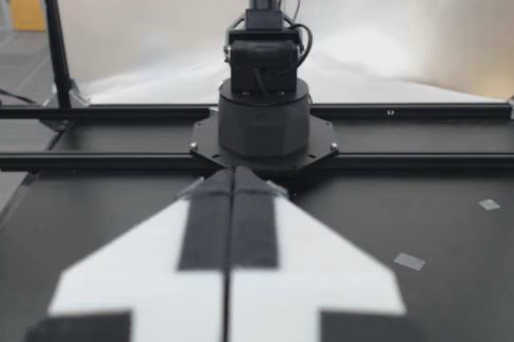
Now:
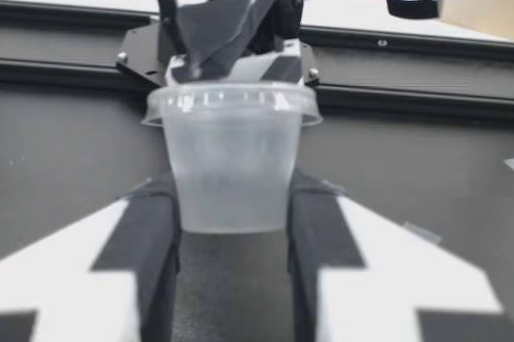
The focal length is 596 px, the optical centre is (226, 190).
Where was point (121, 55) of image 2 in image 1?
[193, 144]
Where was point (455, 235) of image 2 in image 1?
[435, 260]
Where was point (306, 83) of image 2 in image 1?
[329, 154]
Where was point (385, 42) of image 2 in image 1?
[393, 112]
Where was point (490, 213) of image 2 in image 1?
[463, 242]
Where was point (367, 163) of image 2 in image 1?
[375, 212]
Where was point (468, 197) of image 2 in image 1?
[448, 232]
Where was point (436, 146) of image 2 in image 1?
[428, 195]
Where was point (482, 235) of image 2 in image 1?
[455, 258]
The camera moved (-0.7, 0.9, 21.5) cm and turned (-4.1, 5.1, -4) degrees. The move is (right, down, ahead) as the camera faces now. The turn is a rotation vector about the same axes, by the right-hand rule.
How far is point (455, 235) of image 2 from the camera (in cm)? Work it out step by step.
In image 1: (435, 260)
Lens distortion: small
Corrected for the turn = (435, 260) rotated by (4.1, -5.1, 4) degrees = (372, 228)
Disparity in x = 372 - 455 = -83 px
Pixels from centre = 372 - 226 = 146 px
Depth = (focal length * move right - pixels from centre * move ahead) / disparity = (596 * (-0.7) - 146 * 21.5) / (-83) = (-417.2 - 3139) / (-83) = -3556.2 / (-83) = 42.8 cm
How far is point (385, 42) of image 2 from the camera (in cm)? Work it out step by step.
In image 1: (393, 112)
Lens distortion: small
Corrected for the turn = (393, 112) rotated by (4.1, -5.1, 4) degrees = (345, 80)
Disparity in x = 345 - 385 = -40 px
Pixels from centre = 345 - 226 = 119 px
Depth = (focal length * move right - pixels from centre * move ahead) / disparity = (596 * (-0.7) - 119 * 21.5) / (-40) = (-417.2 - 2558.5) / (-40) = -2975.7 / (-40) = 74.4 cm
